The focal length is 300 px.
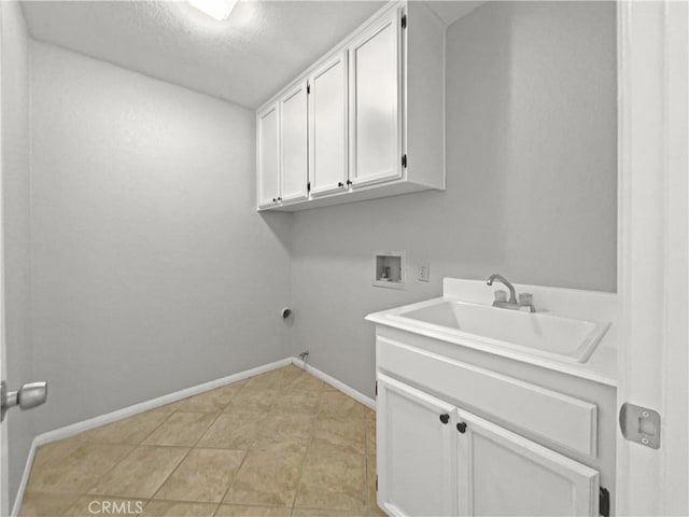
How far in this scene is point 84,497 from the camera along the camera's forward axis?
1437 mm

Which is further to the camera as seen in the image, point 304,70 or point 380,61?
point 304,70

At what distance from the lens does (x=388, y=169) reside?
1580 millimetres

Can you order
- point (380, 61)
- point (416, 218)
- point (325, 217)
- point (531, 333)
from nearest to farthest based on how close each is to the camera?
point (531, 333) → point (380, 61) → point (416, 218) → point (325, 217)

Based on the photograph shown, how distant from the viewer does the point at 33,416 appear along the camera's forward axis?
1.76 meters

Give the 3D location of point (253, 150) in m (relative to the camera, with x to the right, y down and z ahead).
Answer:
(-0.82, -0.97, 2.71)

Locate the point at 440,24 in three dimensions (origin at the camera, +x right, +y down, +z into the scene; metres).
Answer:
(0.54, -1.31, 1.68)

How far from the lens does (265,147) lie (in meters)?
2.61

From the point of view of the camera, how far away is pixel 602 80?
1.21 metres

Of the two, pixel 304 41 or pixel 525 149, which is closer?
pixel 525 149

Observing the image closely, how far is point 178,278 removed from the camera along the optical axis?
2.32 m

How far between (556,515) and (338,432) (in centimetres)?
131

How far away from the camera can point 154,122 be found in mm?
2182

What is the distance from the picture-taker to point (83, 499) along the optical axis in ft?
4.67

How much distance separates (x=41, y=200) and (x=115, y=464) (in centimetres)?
158

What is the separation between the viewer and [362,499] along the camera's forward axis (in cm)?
141

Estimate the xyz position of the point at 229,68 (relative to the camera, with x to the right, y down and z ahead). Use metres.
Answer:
(-0.80, -1.32, 2.09)

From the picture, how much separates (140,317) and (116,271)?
1.17ft

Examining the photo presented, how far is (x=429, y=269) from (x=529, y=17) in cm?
132

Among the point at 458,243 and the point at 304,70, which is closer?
the point at 458,243

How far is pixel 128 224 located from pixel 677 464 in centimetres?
263

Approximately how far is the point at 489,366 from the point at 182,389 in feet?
7.64

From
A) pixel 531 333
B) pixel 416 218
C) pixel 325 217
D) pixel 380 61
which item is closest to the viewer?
pixel 531 333
